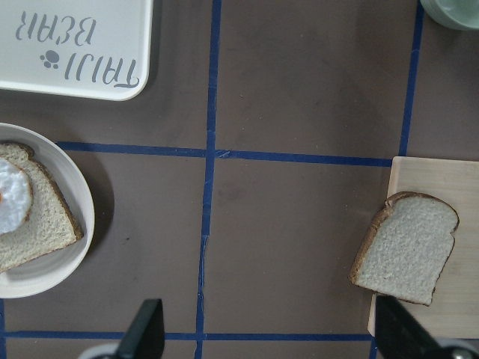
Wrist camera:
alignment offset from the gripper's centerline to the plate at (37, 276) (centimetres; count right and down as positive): [-25.4, 8.0]
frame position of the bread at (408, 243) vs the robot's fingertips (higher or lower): higher
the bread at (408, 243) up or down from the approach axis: down
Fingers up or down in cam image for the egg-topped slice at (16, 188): up
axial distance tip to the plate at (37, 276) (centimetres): 24.4
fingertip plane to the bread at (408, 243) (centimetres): 26.1
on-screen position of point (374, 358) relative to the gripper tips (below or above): below
